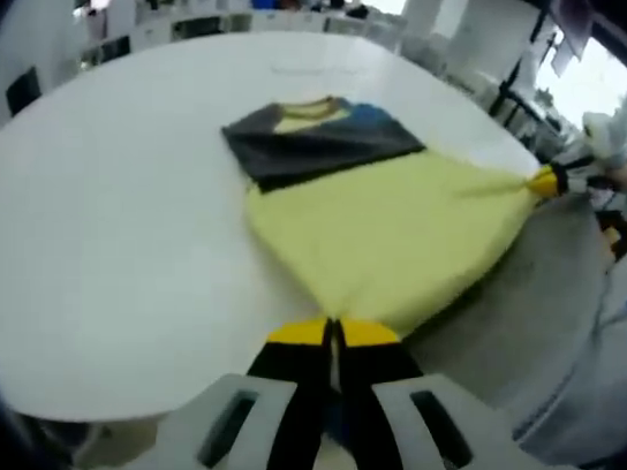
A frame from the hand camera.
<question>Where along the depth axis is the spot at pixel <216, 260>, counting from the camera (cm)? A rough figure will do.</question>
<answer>23 cm</answer>
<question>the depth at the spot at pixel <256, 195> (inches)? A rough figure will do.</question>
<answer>10 in</answer>
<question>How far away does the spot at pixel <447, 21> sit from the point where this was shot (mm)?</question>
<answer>2387 mm</answer>
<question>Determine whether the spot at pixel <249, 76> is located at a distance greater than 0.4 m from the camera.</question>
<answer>yes</answer>
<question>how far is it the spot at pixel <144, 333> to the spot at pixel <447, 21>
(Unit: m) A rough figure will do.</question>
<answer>4.80 m</answer>
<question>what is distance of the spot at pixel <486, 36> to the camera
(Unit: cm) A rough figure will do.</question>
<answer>237 cm</answer>
